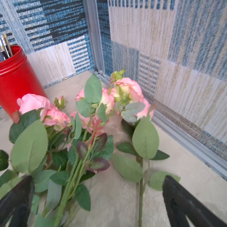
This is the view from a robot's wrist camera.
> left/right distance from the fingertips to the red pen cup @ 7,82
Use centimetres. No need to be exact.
left: 20 centimeters
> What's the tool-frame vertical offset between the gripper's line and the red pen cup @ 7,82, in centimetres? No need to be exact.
up: 2 centimeters
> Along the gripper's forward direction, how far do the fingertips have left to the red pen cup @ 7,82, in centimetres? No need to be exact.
approximately 20 centimeters
